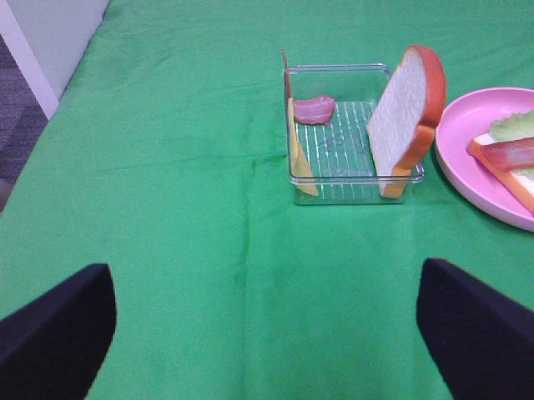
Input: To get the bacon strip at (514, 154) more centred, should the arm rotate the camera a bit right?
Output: yes
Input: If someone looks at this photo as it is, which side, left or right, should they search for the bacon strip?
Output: right
